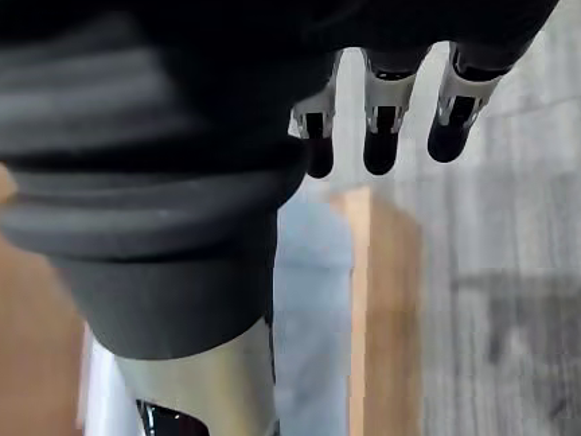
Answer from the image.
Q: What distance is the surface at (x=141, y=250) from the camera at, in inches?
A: The depth is 2.4 in.
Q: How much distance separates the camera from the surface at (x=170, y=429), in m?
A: Looks like 0.081 m.
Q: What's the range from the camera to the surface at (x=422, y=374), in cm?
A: About 58.5 cm.
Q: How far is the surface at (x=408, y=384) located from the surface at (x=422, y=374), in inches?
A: My estimate is 1.1 in.
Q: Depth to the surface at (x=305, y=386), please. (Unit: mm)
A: The depth is 423 mm.
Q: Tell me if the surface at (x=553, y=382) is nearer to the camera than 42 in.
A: yes
